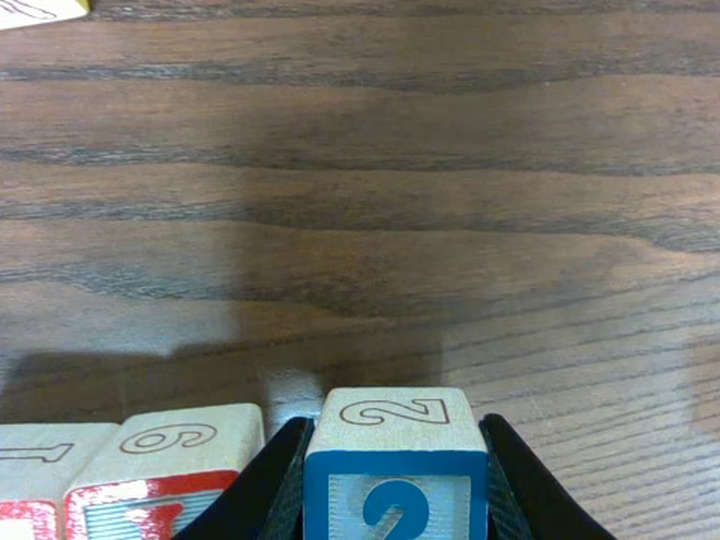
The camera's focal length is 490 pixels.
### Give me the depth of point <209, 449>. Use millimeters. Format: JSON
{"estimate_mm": 92}

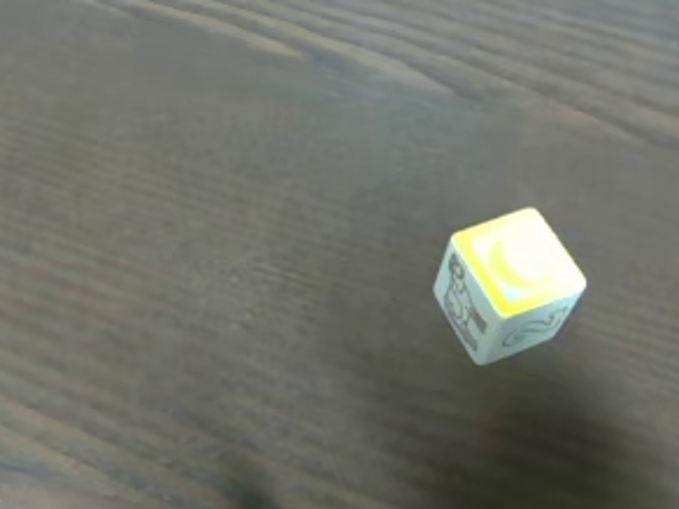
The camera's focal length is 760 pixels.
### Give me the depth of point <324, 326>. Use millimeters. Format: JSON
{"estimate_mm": 230}

